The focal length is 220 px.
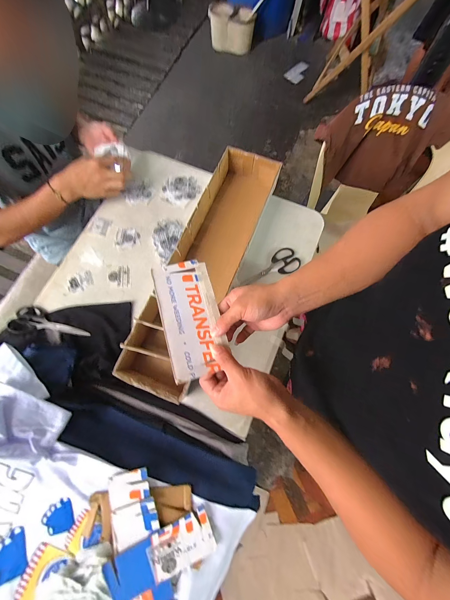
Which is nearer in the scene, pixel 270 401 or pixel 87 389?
pixel 270 401

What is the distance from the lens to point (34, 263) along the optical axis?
4.696 ft

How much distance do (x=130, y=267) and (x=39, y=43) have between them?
604 mm

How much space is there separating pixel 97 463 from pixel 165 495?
0.139m

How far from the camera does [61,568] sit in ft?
1.277

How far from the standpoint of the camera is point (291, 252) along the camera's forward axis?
60.0 cm

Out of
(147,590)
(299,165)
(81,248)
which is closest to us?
(147,590)

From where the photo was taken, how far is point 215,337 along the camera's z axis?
333 mm

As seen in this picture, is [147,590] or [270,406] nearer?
[270,406]

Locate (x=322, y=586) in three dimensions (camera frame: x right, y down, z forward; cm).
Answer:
(44.9, 132.3, 103.9)

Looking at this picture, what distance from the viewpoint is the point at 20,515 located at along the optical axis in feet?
1.348

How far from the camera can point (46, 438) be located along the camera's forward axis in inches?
16.48

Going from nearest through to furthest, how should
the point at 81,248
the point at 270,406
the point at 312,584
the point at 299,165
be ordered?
the point at 270,406, the point at 81,248, the point at 312,584, the point at 299,165

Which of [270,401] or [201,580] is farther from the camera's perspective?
[201,580]

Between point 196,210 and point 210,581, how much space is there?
74.3 cm

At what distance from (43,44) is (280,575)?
213.6cm

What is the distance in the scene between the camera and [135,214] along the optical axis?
0.651m

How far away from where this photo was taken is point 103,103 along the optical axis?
1946 mm

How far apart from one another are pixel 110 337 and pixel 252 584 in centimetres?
138.6

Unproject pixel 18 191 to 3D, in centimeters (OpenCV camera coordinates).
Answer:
(-56.8, -29.8, 61.9)

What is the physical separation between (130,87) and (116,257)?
2.399 meters

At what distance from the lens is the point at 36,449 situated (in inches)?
15.89

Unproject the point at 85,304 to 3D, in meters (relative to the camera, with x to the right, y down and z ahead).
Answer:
(-0.351, 0.012, 0.566)
